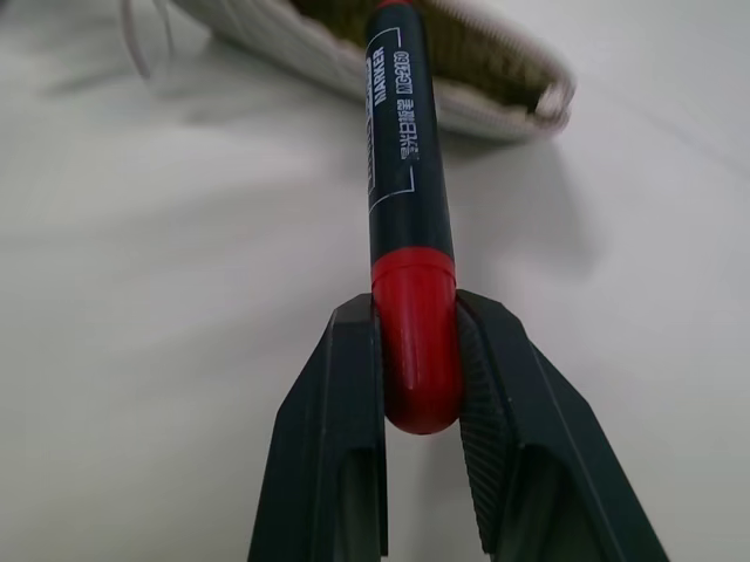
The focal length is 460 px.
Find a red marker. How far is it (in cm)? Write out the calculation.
Pixel: (410, 225)
Endpoints: (370, 219), (448, 213)
Size in the image = sqrt((448 - 370)^2 + (219 - 213)^2) = 78 px
Physical size: about 1.7 cm
Depth = focal length * physical size / size in the image = 460 * 1.7 / 78 = 10.0 cm
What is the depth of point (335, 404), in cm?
6.3
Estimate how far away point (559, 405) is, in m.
0.063
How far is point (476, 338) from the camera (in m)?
0.075
